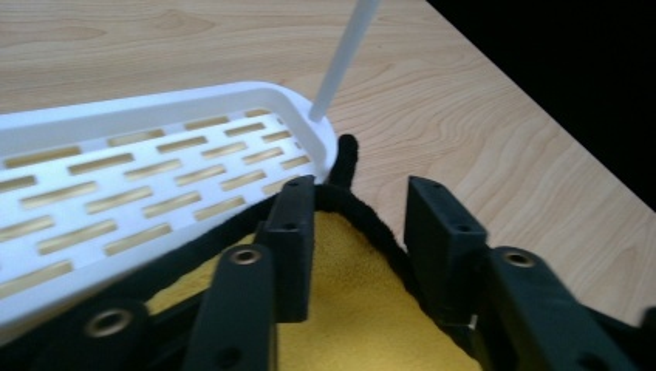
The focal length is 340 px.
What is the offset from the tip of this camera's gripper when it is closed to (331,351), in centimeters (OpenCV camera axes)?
(-0.8, 5.6, 1.5)

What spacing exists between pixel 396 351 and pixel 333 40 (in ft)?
0.76

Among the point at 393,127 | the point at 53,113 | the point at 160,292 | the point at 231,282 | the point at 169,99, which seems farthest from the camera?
the point at 393,127

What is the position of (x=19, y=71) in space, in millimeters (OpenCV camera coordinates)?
(-142, -53, 154)

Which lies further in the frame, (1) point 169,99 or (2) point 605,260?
(2) point 605,260

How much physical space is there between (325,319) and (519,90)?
0.34m

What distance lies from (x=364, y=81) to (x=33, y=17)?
0.654ft

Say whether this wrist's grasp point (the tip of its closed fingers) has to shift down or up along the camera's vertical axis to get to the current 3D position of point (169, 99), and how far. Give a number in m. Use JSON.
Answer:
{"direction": "up", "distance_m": 0.045}

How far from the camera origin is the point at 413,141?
23.5 cm

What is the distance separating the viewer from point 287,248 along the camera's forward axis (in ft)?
0.24

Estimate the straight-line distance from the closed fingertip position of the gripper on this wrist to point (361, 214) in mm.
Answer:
61

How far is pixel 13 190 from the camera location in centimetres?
11.4

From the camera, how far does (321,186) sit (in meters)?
0.16

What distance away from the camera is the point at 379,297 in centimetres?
14.9

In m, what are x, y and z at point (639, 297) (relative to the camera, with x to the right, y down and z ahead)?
(0.216, 0.077, 0.231)

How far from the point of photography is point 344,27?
0.29 m

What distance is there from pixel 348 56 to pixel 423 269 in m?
0.09

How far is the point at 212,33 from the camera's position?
0.22 meters

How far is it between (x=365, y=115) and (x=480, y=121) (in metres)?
0.12

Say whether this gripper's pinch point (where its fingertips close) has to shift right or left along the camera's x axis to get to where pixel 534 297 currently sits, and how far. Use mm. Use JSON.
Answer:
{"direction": "right", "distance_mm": 26}

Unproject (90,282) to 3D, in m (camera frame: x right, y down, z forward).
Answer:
(-0.075, 0.030, 0.105)

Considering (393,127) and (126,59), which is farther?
(393,127)

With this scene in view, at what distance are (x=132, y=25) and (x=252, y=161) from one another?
12.3cm

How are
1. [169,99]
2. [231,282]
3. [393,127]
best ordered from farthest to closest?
[393,127] > [169,99] > [231,282]

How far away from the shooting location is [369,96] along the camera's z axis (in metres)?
0.25

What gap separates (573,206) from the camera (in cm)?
26.7

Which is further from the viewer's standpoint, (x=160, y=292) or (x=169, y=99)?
(x=169, y=99)
